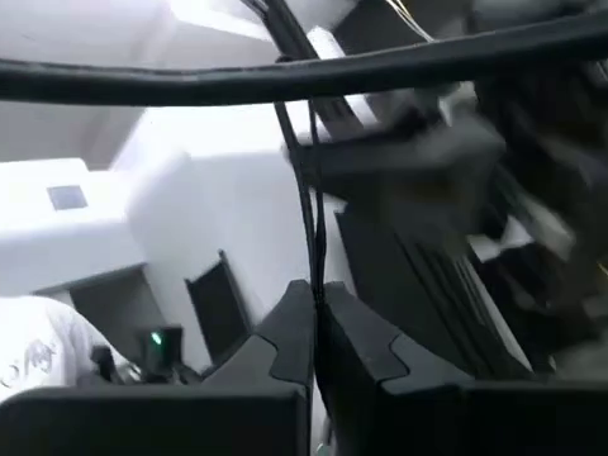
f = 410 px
The z-distance from the camera to the spot at <145, 131> is three hundred thirty-five centimetres.
The spot at <347, 409> and the spot at <336, 34> sit about three hundred sixty-one centimetres from each other.
Along the camera's viewing axis, the spot at <77, 278> is three hundred six centimetres out.
In this image, the depth of the spot at <222, 318> is roughly three hundred thirteen centimetres.
Of the spot at <336, 34> and the spot at <347, 409>, the one sitting further away is the spot at <336, 34>.
The distance between the lens and the spot at <161, 312> is three hundred forty-five centimetres.
